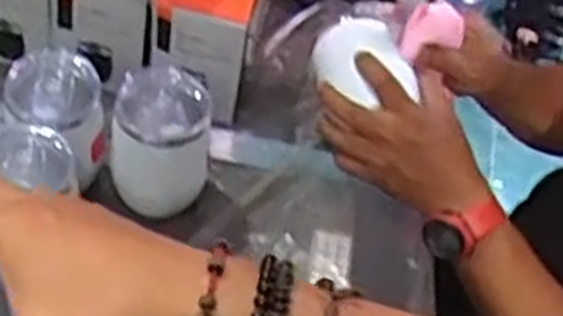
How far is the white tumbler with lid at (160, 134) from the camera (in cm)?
79.3
